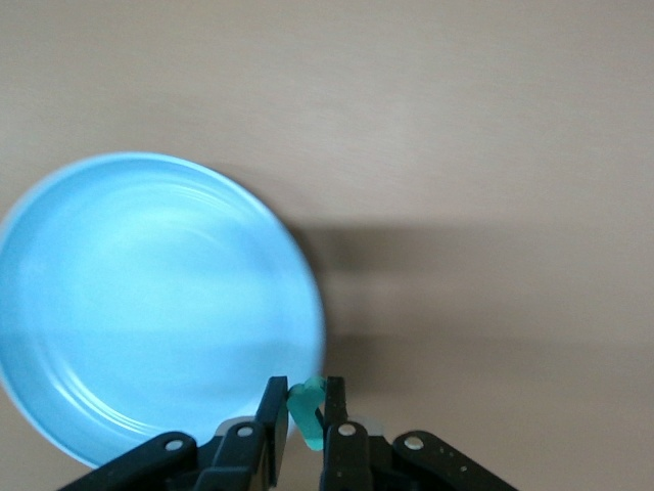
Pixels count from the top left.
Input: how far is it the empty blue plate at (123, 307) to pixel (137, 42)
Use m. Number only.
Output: 0.156
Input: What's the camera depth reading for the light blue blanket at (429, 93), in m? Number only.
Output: Not in the image.
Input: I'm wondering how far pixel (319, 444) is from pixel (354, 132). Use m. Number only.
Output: 0.158
